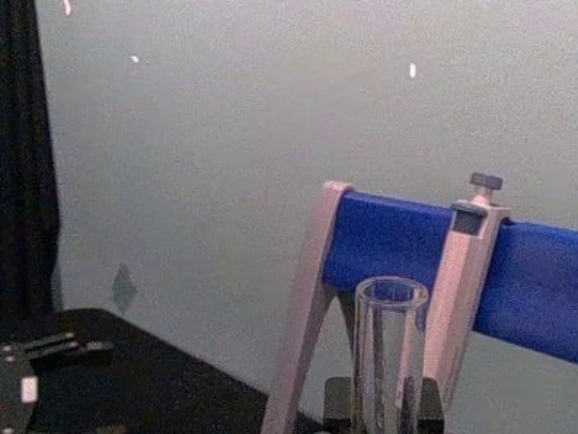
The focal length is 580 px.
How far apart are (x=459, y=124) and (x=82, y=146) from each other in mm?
637

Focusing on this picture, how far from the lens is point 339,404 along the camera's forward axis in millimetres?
146

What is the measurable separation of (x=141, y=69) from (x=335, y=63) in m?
0.330

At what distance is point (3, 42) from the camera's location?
36.00 inches

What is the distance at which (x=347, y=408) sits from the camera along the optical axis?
0.472 ft

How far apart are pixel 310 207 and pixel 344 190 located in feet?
0.566

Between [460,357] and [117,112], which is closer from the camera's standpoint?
[460,357]

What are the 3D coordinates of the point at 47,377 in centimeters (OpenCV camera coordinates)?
(-27.4, 18.4, 68.9)

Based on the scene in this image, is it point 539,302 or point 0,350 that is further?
point 0,350

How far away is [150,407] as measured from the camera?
0.623 metres

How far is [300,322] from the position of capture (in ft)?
1.326

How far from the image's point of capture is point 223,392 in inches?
25.92

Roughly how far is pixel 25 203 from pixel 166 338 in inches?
13.67

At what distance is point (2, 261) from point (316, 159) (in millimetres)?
626

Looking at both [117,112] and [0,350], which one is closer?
[0,350]

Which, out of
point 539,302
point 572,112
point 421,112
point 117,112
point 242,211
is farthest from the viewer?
point 117,112

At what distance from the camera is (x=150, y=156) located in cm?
77.6

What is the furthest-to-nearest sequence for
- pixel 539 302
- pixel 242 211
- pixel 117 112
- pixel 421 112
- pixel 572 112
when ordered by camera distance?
pixel 117 112 > pixel 242 211 > pixel 421 112 > pixel 572 112 > pixel 539 302

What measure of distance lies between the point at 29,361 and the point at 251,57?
1.186 feet

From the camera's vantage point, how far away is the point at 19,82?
930 millimetres

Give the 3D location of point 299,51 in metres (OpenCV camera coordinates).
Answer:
(0.011, -0.162, 0.563)

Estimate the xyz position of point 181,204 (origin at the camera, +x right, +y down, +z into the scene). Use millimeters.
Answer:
(-133, -16, 740)

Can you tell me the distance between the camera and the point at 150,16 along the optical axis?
2.412ft
